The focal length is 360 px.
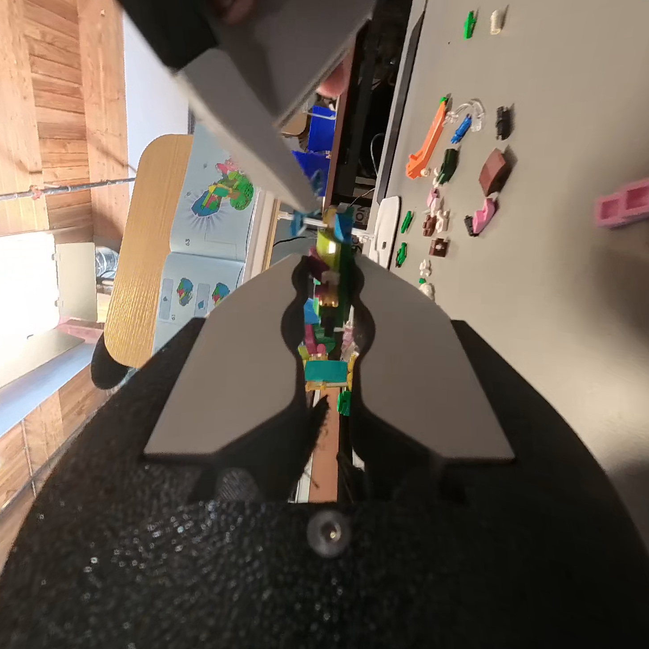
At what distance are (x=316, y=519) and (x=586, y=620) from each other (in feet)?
0.11

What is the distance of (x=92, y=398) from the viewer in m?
4.69

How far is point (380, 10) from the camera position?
145.2 cm

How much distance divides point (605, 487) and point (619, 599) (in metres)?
0.02

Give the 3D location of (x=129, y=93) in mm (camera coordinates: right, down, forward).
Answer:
(-1978, -2350, 3374)

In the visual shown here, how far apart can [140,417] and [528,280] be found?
0.417ft

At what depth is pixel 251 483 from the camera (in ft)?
0.20

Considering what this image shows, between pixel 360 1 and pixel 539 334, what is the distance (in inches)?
4.43

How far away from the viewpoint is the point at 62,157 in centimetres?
330.4

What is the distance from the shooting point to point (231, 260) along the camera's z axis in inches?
18.64

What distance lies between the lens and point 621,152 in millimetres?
91

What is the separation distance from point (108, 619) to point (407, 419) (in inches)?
2.02

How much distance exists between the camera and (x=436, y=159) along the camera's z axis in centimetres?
26.7

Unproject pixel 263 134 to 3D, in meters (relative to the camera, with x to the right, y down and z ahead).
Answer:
(-0.017, -0.054, 0.096)

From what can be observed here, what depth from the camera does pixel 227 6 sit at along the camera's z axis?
7.9 centimetres

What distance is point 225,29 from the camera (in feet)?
0.28

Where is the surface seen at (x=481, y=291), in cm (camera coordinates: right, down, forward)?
(7.2, -1.6, 16.4)

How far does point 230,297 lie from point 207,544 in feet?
0.21
